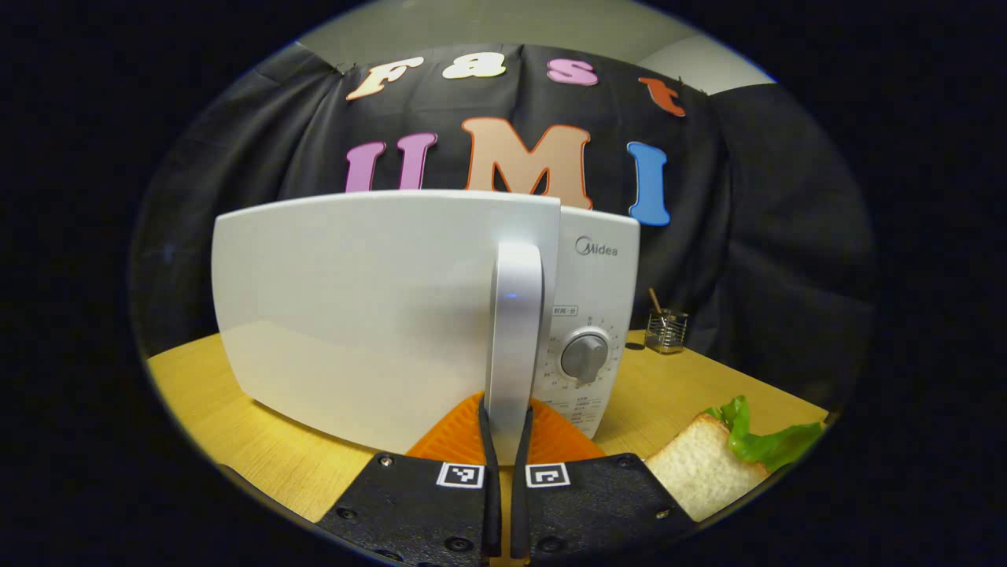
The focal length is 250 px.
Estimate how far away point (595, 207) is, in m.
0.578
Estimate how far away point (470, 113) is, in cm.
53.7
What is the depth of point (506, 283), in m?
0.112
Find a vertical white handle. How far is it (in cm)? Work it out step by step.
Location: (515, 300)
Edge pixels: (489, 353), (535, 355)
Size in the image = sqrt((535 - 489)**2 + (355 - 353)**2) = 46 px
Actual size ~ 2.2 cm
Depth = focal length * actual size / size in the image = 250 * 2.2 / 46 = 12.0 cm
